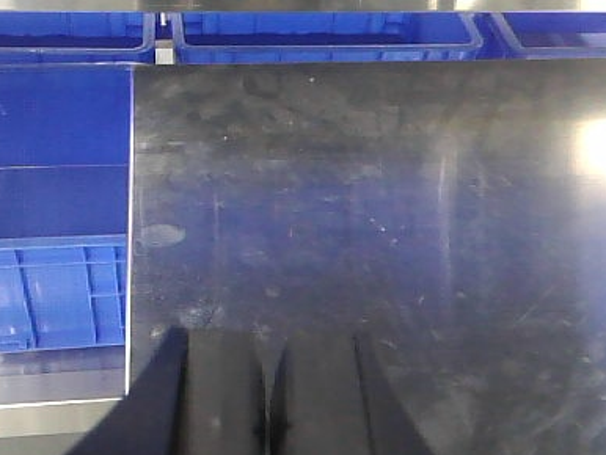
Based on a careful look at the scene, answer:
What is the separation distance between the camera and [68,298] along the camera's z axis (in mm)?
767

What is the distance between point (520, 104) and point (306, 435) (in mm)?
474

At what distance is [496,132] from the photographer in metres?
0.509

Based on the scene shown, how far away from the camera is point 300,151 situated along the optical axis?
0.480 m

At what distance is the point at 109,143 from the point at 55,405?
1.284 ft

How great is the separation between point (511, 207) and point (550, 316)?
0.262 ft

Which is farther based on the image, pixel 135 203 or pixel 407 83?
pixel 407 83

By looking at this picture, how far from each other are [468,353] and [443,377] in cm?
2.0

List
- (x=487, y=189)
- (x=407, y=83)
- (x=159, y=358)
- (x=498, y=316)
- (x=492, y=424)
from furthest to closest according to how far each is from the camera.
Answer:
(x=407, y=83) > (x=487, y=189) > (x=498, y=316) > (x=492, y=424) > (x=159, y=358)

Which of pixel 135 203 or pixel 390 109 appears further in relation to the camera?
pixel 390 109

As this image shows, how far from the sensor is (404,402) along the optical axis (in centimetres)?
35.7

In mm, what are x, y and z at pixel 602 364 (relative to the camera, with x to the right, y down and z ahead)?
(140, 65, 383)

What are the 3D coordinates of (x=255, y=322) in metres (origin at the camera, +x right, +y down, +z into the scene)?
(-0.024, 0.047, 0.381)

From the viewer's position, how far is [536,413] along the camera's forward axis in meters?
0.360

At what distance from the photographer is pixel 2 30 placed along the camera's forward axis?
1.055 m

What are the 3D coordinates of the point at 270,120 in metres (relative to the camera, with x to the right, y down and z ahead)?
(-0.021, -0.069, 0.500)

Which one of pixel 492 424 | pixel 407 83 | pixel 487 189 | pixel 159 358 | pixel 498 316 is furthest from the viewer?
pixel 407 83

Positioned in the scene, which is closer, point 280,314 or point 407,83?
point 280,314

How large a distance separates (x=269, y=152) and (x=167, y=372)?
1.236ft

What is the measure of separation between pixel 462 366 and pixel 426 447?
0.291 m

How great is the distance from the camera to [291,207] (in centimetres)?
44.2

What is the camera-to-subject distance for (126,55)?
1.010m

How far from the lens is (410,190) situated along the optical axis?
0.462m
